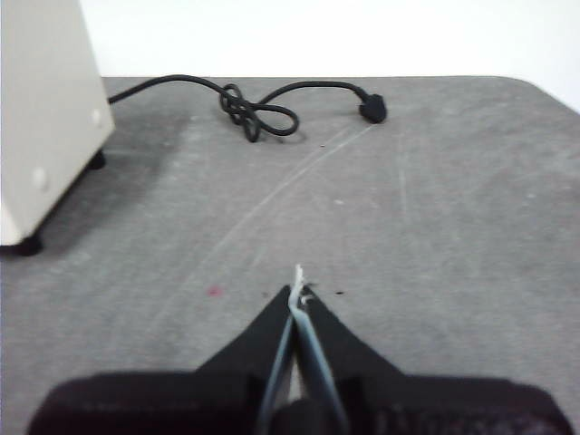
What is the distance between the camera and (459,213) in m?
0.37

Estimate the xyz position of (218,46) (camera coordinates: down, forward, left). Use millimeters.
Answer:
(-277, 669, 128)

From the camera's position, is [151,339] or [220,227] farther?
[220,227]

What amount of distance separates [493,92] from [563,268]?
0.42 metres

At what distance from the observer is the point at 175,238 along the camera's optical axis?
0.34 metres

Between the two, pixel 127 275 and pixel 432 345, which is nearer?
pixel 432 345

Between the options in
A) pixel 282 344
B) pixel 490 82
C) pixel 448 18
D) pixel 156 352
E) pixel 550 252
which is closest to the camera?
pixel 282 344

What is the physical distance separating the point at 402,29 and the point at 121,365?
2.055 ft

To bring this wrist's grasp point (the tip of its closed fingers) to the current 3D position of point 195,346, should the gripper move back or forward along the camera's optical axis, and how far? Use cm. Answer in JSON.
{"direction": "forward", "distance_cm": 11.8}

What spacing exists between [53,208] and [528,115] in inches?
23.03

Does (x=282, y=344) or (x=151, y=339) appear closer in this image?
(x=282, y=344)

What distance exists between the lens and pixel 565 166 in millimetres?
442

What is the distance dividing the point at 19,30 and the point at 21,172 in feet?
0.32

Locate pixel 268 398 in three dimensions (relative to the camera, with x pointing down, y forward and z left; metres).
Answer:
(0.035, 0.078, 0.005)

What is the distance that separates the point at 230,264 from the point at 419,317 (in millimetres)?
142

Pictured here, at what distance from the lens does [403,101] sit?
2.005ft

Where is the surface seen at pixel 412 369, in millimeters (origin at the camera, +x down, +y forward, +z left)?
(90, 240, -67)

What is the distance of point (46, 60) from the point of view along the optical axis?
0.31 metres

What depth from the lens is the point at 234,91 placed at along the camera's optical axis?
1.727 ft

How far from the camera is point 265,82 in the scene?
67.5 centimetres

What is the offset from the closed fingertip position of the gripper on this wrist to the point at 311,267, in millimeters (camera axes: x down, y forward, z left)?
(14, 177, -11)

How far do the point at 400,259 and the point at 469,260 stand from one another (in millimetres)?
54

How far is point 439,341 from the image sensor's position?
10.06 inches

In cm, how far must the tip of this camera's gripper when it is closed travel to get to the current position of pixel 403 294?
17.5

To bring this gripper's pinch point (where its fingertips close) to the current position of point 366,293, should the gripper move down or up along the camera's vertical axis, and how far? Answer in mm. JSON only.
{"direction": "down", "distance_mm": 29}

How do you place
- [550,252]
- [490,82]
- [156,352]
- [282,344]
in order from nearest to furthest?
[282,344], [156,352], [550,252], [490,82]

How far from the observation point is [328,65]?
68.8 cm
